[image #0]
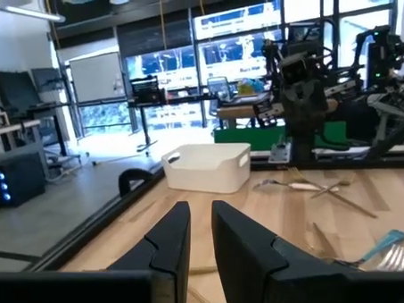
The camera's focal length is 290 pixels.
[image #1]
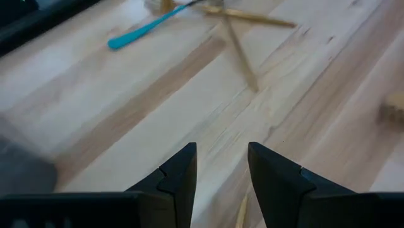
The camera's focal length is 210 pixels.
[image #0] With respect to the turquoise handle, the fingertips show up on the left side of the frame.
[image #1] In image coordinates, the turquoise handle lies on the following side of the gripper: left.
